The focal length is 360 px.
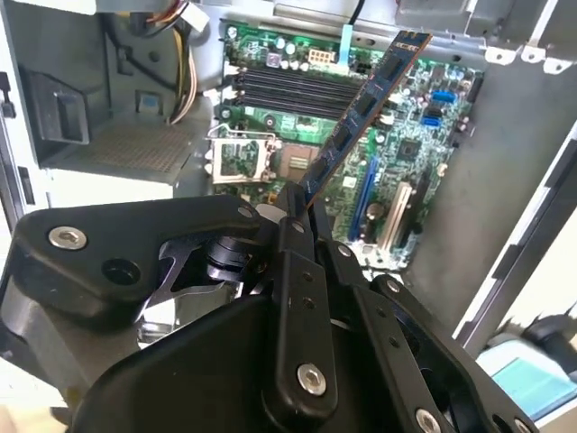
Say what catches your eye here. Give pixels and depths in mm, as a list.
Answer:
- green motherboard [424, 136]: 365 mm
- ram [364, 105]: 140 mm

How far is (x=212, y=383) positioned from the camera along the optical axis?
0.061 m

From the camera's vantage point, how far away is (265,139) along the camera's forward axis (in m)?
0.356

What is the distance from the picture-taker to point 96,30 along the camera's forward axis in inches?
11.89

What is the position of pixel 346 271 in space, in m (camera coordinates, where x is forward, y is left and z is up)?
(0.111, -0.018, -0.017)

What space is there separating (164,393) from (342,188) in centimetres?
35.0

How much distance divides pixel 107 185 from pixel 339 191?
23.9cm

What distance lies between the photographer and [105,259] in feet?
0.228

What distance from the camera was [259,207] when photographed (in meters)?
0.132

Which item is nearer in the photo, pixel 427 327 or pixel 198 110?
pixel 427 327

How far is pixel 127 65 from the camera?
0.333 meters

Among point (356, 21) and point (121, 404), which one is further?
point (356, 21)

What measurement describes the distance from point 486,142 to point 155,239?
0.331 metres

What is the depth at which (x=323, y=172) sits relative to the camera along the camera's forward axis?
0.147 metres

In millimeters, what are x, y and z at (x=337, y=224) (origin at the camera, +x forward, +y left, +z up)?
(415, -58, -10)

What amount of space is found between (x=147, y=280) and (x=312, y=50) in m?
0.293

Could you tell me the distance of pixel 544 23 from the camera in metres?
0.190

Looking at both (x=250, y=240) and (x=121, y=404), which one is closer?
(x=121, y=404)
